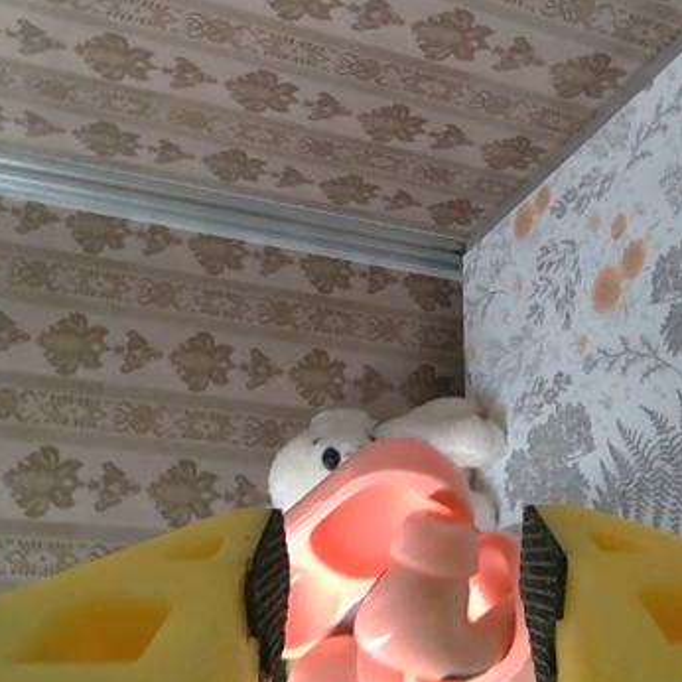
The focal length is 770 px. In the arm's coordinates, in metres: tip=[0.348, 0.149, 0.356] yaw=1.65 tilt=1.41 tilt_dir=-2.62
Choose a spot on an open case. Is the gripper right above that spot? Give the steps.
Open case: at (401, 584)
Where the gripper would land: right of the image
Gap right in the image ≈ -0.024 m
Gap up in the image ≈ 0.001 m
Image right, in the arm's axes = (cos(yaw), sin(yaw)) = (cos(1.65), sin(1.65)) = (-0.079, 0.997)
Image up, in the arm's axes = (-sin(yaw), cos(yaw)) = (-0.997, -0.079)
Move = gap right × image right + gap up × image up = -0.024 × (-0.079, 0.997) + 0.001 × (-0.997, -0.079) = (0.001, -0.024) m
Target = tip + move = (0.348, 0.149) + (0.001, -0.024) = (0.349, 0.125) m
Length of the move = √(0.001² + (-0.024)²) = 0.024 m
Lined up (within 0.02 m)? 0.024 ≥ 0.02, so no
